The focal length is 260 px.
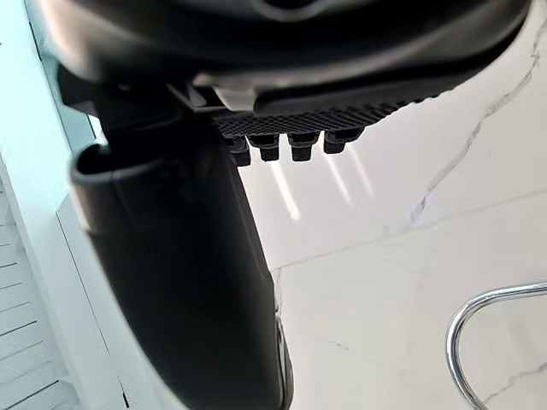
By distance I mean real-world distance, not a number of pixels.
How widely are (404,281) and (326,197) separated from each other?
0.864 ft

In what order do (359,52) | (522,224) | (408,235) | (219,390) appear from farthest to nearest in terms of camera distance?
(408,235) > (522,224) > (219,390) > (359,52)

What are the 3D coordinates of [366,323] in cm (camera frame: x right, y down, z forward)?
(22.0, 28.6, 64.5)

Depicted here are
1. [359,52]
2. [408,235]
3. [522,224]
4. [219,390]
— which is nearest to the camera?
[359,52]

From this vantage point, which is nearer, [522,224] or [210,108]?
[210,108]

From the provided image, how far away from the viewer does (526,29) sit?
1.309 feet

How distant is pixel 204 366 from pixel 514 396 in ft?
2.39

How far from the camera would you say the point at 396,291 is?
590 mm

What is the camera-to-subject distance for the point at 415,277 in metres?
0.56

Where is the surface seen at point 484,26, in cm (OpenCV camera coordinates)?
(3.5, -3.1, 4.3)

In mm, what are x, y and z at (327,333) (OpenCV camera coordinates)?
(138, 349, 721)

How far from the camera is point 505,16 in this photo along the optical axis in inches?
1.67

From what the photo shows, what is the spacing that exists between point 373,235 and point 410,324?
0.21m

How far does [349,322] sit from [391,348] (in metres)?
0.11

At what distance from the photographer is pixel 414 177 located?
53.5 cm

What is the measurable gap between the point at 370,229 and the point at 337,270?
146 mm

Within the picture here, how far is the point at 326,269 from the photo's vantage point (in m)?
0.69

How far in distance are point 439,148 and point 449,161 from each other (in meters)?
0.03

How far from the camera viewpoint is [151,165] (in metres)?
0.05

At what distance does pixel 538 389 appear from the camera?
0.47 m

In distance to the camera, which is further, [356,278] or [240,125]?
[356,278]

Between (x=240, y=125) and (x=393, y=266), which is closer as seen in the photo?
(x=240, y=125)

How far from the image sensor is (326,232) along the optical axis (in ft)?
2.21
